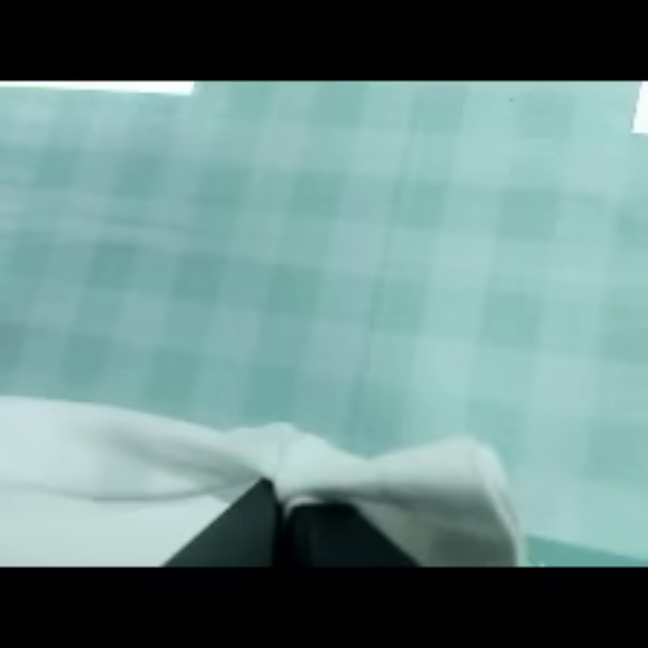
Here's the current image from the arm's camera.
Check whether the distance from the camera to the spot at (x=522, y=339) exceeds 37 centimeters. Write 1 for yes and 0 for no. 1
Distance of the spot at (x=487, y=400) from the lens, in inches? Estimated at 18.1 inches.
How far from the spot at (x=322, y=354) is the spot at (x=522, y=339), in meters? Somewhere around 0.142 meters.
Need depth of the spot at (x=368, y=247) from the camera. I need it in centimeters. 50.6 centimeters from the camera.
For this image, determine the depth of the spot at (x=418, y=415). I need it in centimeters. Roughly 46.9 centimeters.
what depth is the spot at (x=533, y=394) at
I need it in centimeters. 45.4 centimeters from the camera.
